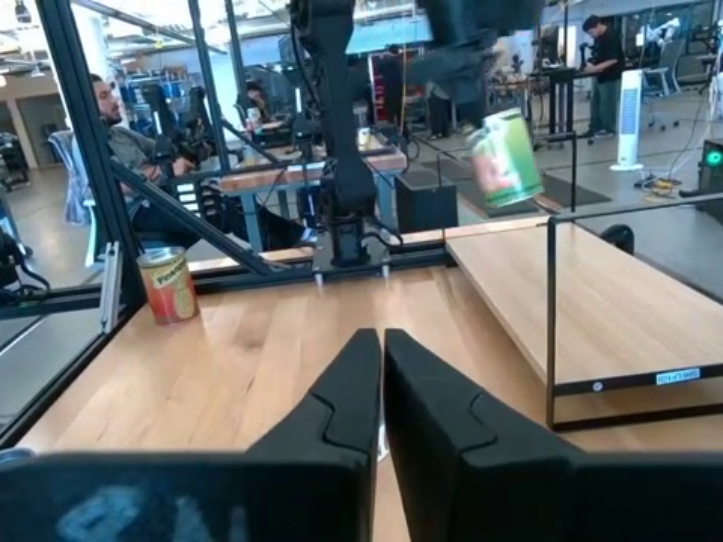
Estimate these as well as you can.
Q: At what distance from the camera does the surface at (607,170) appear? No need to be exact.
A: around 4.9 metres
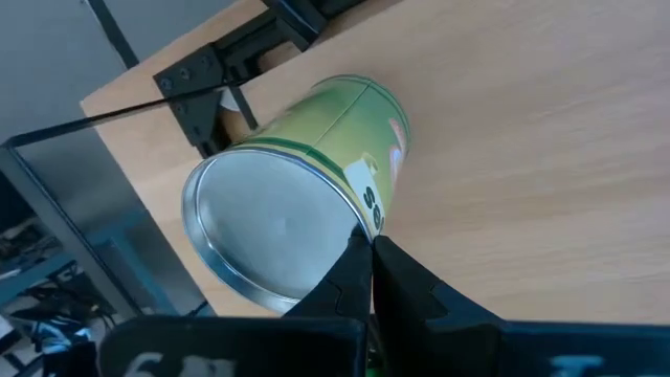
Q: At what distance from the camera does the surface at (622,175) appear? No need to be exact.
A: around 0.2 metres
